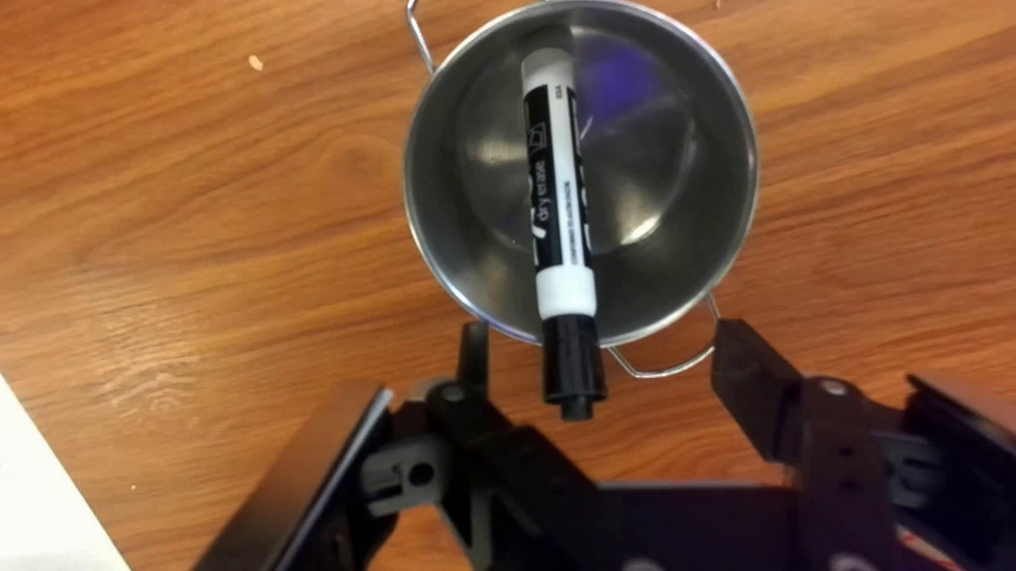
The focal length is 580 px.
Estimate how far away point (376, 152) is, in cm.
23.4
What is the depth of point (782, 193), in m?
0.228
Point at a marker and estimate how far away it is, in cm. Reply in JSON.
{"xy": [559, 190], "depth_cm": 18.3}
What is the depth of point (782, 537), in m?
0.088
